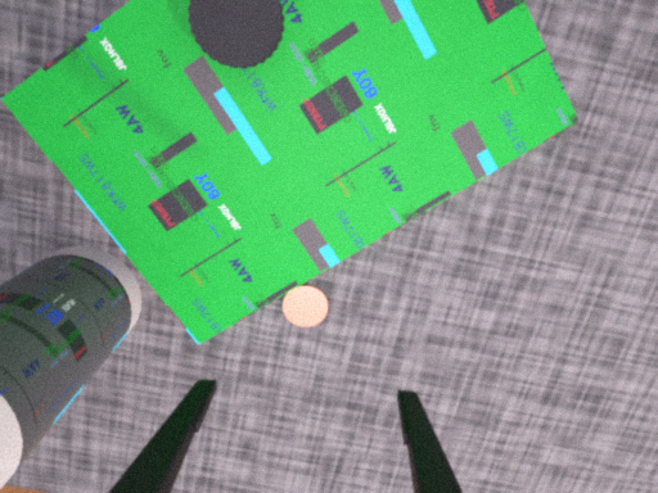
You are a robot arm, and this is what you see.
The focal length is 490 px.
What's the camera's distance to the coin seen at (305, 306)? Round it.
27 cm.
Give me the range from the camera to the spot at (251, 437). Round it.
Around 30 cm.
If I'm looking through this camera, how far away is the book seen at (285, 136)? Round it.
That's 24 cm.
What's the length of the vector from the coin seen at (305, 306) to the cap seen at (237, 30)? Round it.
Close to 14 cm.
